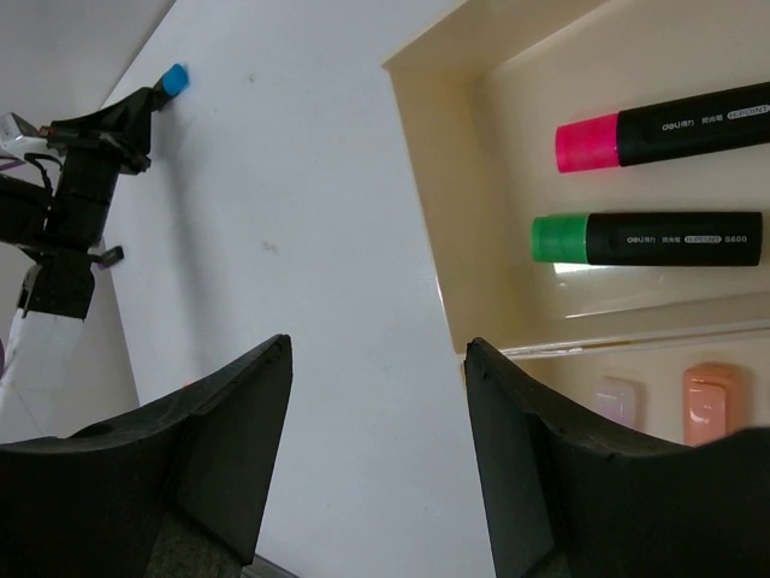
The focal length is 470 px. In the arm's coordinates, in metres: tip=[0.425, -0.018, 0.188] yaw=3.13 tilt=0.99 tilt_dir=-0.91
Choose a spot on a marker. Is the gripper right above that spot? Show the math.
Marker: at (728, 119)
Going straight down, the gripper lands at: (587, 286)
Gap right in the image: about 0.061 m
Gap up in the image: about 0.081 m
Image right, in the arm's axes = (cos(yaw), sin(yaw)) = (cos(3.13), sin(3.13)) = (-1.000, 0.012)
Image up, in the arm's axes = (-sin(yaw), cos(yaw)) = (-0.012, -1.000)
Move = gap right * image right + gap up * image up = 0.061 * (-1.000, 0.012) + 0.081 * (-0.012, -1.000) = (-0.062, -0.080) m
Target = tip + move = (0.425, -0.018) + (-0.062, -0.080) = (0.363, -0.098) m
Length of the move = sqrt((-0.062)^2 + (-0.080)^2) = 0.101 m
Lined up (within 0.02 m)? 0.101 >= 0.02, so no
